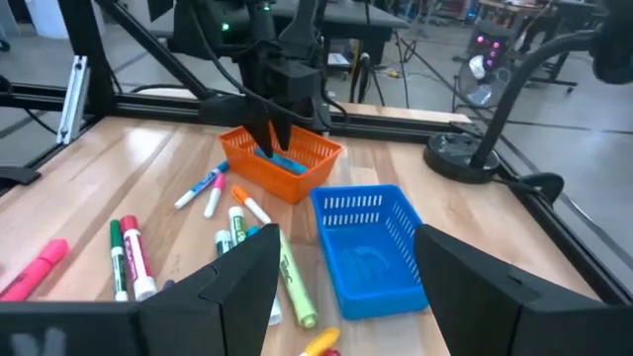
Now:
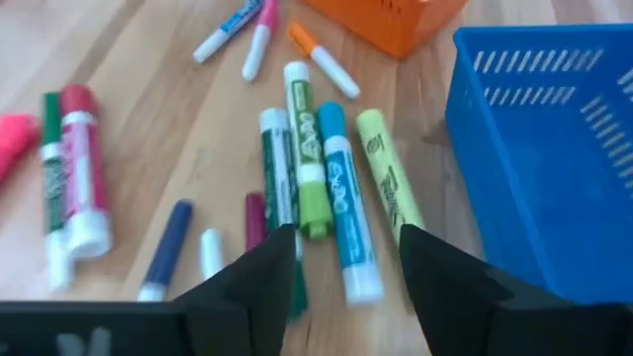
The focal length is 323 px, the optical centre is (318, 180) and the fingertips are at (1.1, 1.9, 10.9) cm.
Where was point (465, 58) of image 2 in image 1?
[316, 203]
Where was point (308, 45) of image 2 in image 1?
[243, 198]
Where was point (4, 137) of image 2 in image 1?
[49, 252]
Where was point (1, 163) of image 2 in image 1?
[45, 267]
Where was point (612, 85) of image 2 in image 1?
[391, 211]
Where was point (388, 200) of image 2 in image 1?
[283, 270]
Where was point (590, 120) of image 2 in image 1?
[388, 228]
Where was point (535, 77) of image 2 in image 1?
[357, 209]
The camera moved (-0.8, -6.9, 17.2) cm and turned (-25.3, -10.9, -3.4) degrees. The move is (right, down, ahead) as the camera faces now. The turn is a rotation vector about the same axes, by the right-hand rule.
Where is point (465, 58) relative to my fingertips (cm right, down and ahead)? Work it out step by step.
In image 1: (316, 203)
Lens distortion: small
Corrected for the turn = (316, 203) rotated by (25.3, 10.9, 3.4) degrees = (384, 55)
Shift in x = 384 - 465 = -81 px
Pixels from centre = 384 - 318 = 66 px
Depth = (focal length × move right - pixels from centre × move ahead) / shift = (323 × (-0.8) - 66 × 17.2) / (-81) = (-258.4 - 1135.2) / (-81) = -1393.6 / (-81) = 17.2 cm
Right of the camera = (x - centre x) × depth / focal length = (465 - 318) × 17.2 / 323 = 7.8 cm
Down from the camera = (y - centre y) × depth / focal length = (58 - 180) × 17.2 / 323 = -6.5 cm
From the fingertips = (right, down, depth) - fingertips = (7.8, -6.5, 17.2) - (1.1, 1.9, 10.9) = (6.7, -8.4, 6.3) cm
Between the fingers? no
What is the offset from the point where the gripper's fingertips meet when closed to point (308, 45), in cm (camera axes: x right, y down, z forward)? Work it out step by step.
In image 1: (243, 198)
Lens distortion: small
Corrected for the turn = (243, 198) rotated by (25.3, 10.9, 3.4) degrees = (307, 47)
Shift in y = 47 - 45 = 2 px, too small to triangulate
Estimated depth ≈ 23.8 cm
Right of the camera = (x - centre x) × depth / focal length = (308 - 318) × 23.8 / 323 = -0.7 cm
Down from the camera = (y - centre y) × depth / focal length = (45 - 180) × 23.8 / 323 = -9.9 cm
From the fingertips = (right, down, depth) - fingertips = (-0.7, -9.9, 23.8) - (1.1, 1.9, 10.9) = (-1.8, -11.8, 12.9) cm
Between the fingers? no
